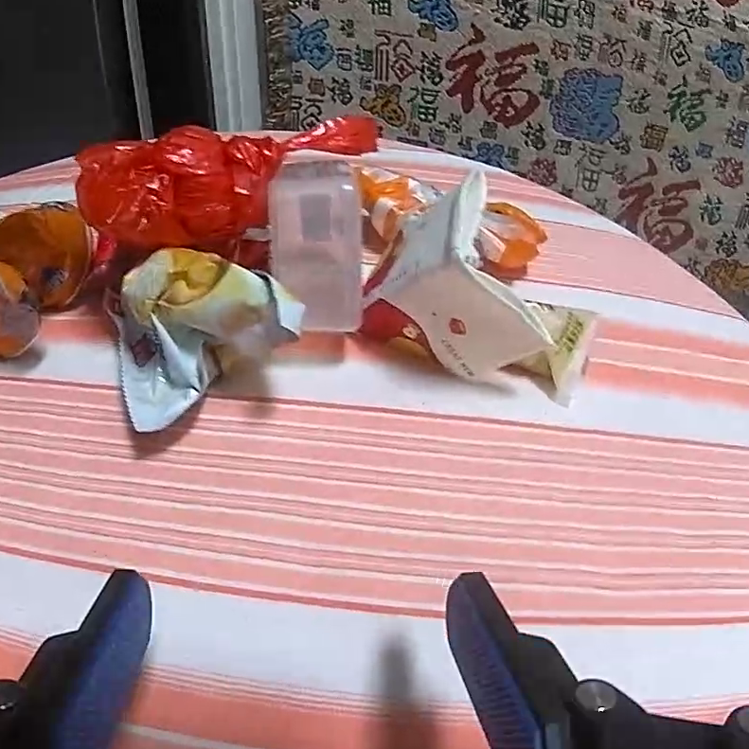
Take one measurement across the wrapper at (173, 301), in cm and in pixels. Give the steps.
Real span: about 4.9 cm
Edge pixels: (146, 261), (222, 373)
Span in the image = sqrt((222 - 146)^2 + (373 - 261)^2) = 135 px
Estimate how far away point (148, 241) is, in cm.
20.5
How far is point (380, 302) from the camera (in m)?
0.219
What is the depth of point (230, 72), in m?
0.637
